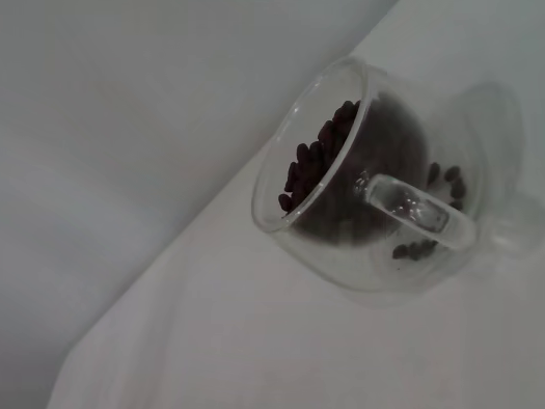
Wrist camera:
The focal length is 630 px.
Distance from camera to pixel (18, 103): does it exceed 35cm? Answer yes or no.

Yes

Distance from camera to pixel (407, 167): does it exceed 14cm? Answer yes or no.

Yes

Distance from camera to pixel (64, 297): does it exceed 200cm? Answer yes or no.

No

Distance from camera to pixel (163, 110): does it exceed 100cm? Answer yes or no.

No

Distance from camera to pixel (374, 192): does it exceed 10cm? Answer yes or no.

Yes

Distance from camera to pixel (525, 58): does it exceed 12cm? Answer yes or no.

Yes

